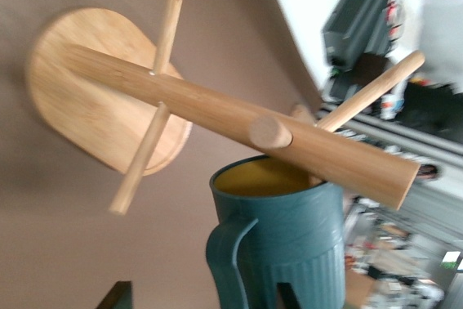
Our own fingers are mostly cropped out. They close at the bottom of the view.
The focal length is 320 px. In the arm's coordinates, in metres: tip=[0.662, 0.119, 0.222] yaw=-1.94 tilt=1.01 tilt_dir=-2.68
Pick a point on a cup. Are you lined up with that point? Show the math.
Cup: at (277, 234)
Where the gripper would land if lowered straight down: (16, 143)
Offset right in the picture ≈ 0.041 m
Offset up in the picture ≈ 0.022 m, ignoring height (the point only appears below the landing spot because of the viewpoint)
Picture right, in the arm's axes = (cos(yaw), sin(yaw)) = (cos(-1.94), sin(-1.94)) = (-0.361, -0.933)
Picture up, in the arm's axes = (-sin(yaw), cos(yaw)) = (0.933, -0.361)
Move = offset right · picture right + offset up · picture up = 0.041 · (-0.361, -0.933) + 0.022 · (0.933, -0.361) = (0.006, -0.046) m
Target = tip + move = (0.662, 0.119) + (0.006, -0.046) = (0.668, 0.073) m
Distance to move = √(0.006² + (-0.046)²) = 0.046 m
Lined up (within 0.02 m)? 0.046 ≥ 0.02, so no
